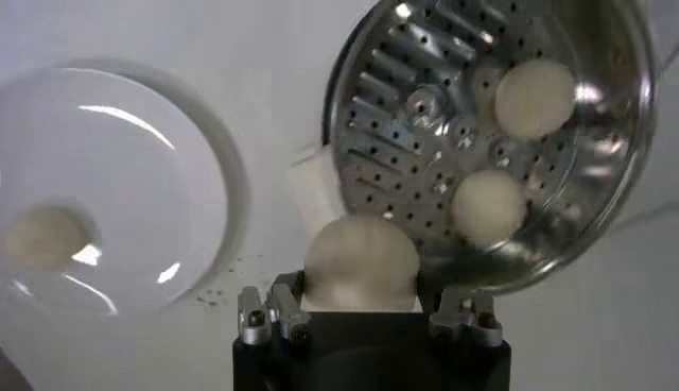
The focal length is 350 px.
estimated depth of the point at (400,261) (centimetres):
22.7
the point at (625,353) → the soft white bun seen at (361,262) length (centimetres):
76.6
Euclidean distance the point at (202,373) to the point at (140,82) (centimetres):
43.1
